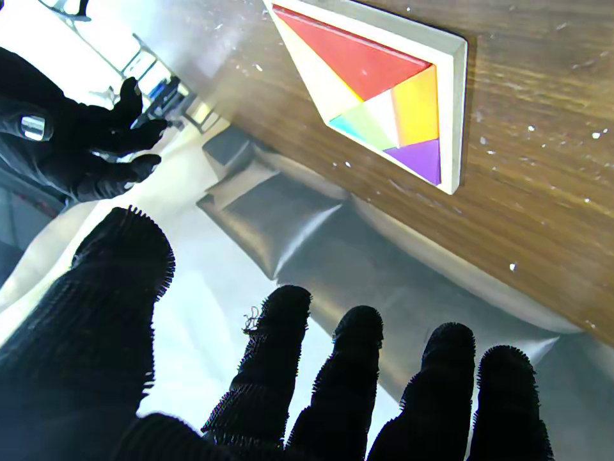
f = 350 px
1. Is the distance from the camera to the spot at pixel <330, 225> smaller than the distance from the camera to the spot at pixel <585, 371>?
(A) Yes (B) No
B
2. Depth to the spot at pixel <40, 278>, please.
(A) 34.1 inches (B) 61.9 inches
A
3. What is the depth separation between the spot at pixel <23, 362> and the spot at pixel <41, 271>, the farther of the two?
(A) 58.5 inches (B) 32.2 inches (C) 17.7 inches
B
